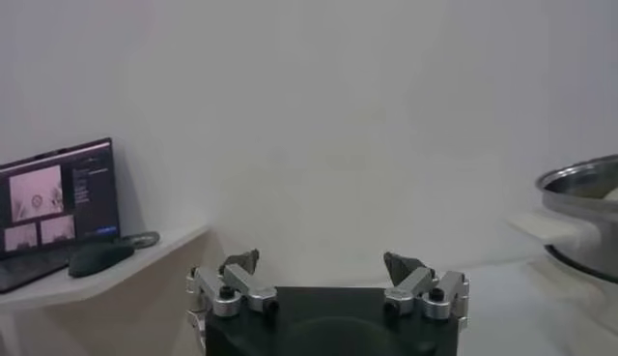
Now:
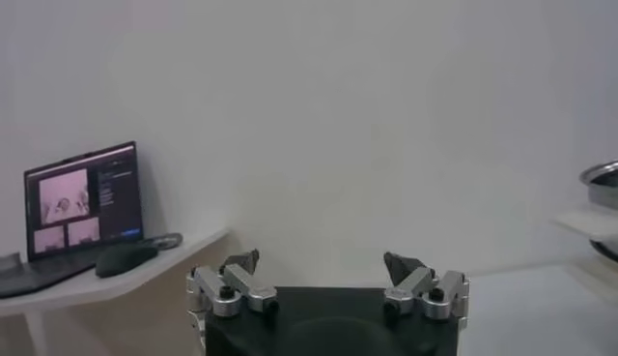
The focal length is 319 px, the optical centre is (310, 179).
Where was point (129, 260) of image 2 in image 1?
[104, 260]
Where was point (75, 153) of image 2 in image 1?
[48, 149]
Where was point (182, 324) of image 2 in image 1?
[160, 321]
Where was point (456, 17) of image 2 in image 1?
[431, 22]
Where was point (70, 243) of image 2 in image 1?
[44, 241]
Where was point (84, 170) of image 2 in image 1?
[57, 167]
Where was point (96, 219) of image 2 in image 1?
[70, 216]
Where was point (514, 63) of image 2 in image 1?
[485, 68]
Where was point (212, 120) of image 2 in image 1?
[191, 117]
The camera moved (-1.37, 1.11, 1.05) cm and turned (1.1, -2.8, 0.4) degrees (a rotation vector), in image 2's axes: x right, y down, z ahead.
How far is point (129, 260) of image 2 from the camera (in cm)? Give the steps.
Same point in image 1: (104, 260)
Lens distortion: small
With the camera's turn undone = (104, 260) rotated by (-1.1, 2.8, -0.4) degrees = (125, 265)
Disparity in y = 265 − 260 = 5 px, too small to triangulate
Depth ≈ 52.3 cm
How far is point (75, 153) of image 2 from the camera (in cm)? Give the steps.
Same point in image 1: (48, 149)
Lens distortion: small
With the camera's turn undone = (48, 149) rotated by (-1.1, 2.8, -0.4) degrees = (73, 158)
Disparity in y = 158 − 153 = 5 px, too small to triangulate
Depth ≈ 86.5 cm
